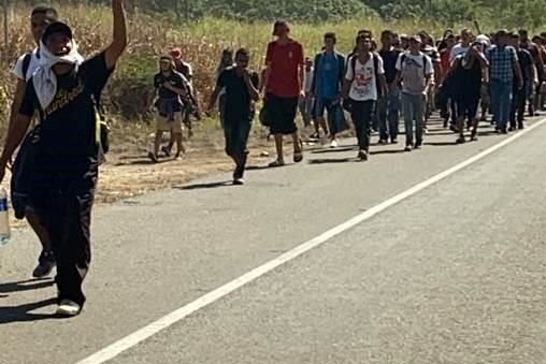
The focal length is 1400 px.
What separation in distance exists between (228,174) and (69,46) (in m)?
10.1

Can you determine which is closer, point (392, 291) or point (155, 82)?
point (392, 291)

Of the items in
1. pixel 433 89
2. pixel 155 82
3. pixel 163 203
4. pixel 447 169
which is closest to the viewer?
pixel 163 203

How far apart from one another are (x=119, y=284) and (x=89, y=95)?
1.74m

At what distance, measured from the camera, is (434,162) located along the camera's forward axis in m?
19.6

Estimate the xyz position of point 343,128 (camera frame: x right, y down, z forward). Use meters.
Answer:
(1.32, -1.01, 26.38)

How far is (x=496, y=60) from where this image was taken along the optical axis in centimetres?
2525

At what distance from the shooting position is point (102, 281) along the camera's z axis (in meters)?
10.0

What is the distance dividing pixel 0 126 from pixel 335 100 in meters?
5.56

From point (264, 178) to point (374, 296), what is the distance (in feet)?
28.0

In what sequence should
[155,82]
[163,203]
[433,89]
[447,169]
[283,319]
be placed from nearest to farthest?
1. [283,319]
2. [163,203]
3. [447,169]
4. [155,82]
5. [433,89]

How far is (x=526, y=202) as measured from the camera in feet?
48.2

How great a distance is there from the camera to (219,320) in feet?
28.1

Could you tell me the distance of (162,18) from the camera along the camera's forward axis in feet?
107

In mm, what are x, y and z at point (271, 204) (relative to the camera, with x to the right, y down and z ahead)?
(-18, 239, 14849)

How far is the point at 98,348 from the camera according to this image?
25.5 ft

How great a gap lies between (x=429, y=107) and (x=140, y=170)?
9.89 m

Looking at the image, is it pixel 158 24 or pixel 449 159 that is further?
pixel 158 24

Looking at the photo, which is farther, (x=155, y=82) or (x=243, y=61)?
(x=155, y=82)

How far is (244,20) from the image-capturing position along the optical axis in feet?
144

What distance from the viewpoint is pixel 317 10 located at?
78.6 meters

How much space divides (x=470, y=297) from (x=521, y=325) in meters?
0.89

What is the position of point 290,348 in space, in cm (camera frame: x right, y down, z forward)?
(10, 93, 782)
